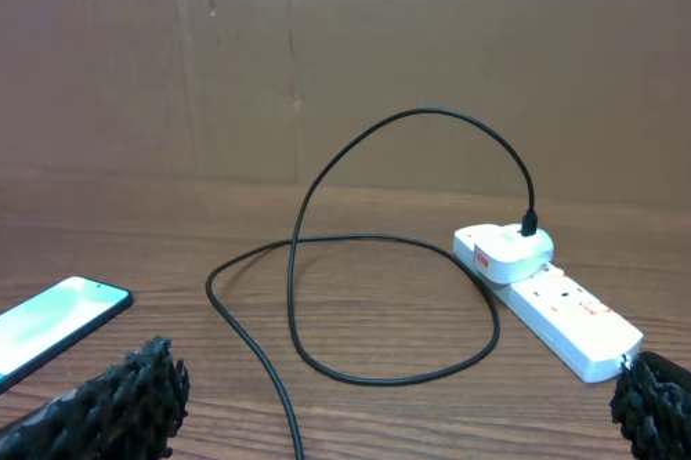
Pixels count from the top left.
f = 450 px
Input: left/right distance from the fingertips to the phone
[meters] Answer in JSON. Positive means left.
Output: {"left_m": 0.289}
